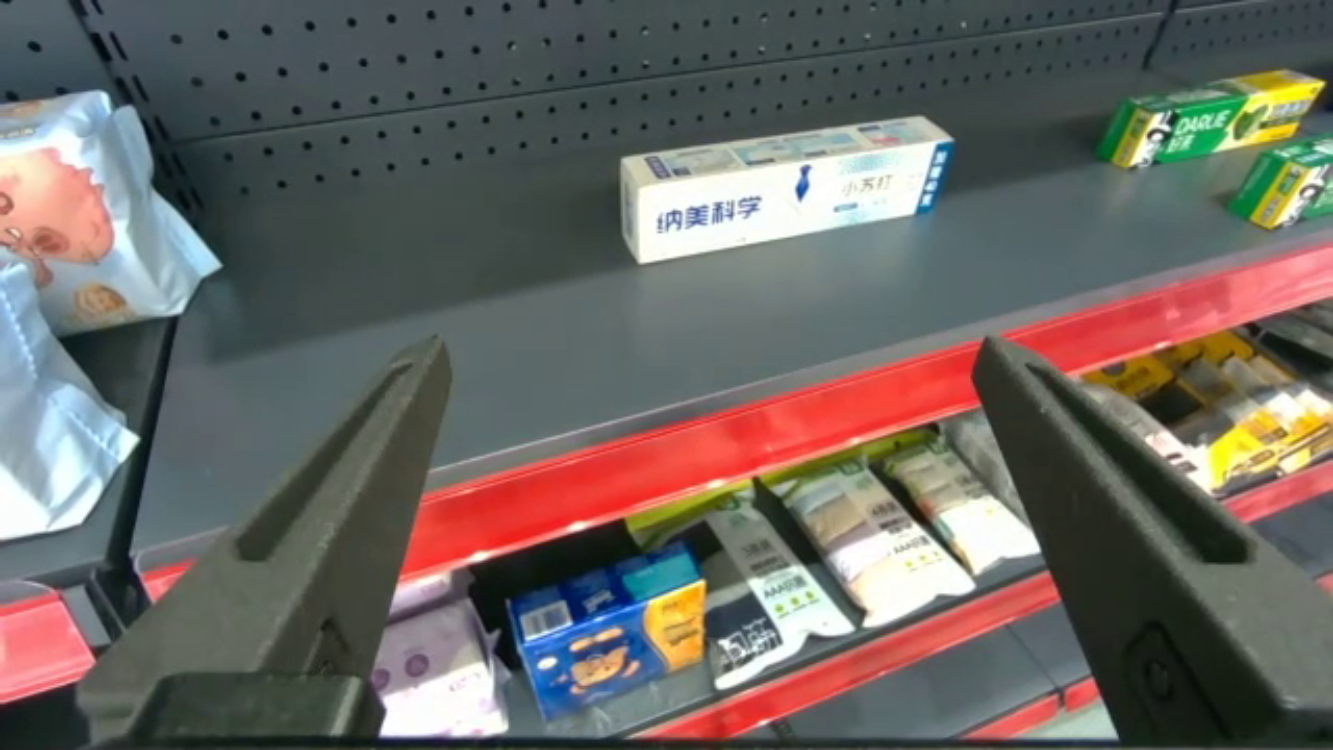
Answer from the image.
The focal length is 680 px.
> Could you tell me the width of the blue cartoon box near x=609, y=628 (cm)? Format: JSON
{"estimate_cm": 15.8}
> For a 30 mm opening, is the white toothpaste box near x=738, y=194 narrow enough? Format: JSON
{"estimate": false}
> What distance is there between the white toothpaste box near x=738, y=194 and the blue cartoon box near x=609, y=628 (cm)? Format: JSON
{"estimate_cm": 36.2}
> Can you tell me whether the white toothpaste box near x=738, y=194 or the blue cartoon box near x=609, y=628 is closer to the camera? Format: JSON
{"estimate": "white toothpaste box"}
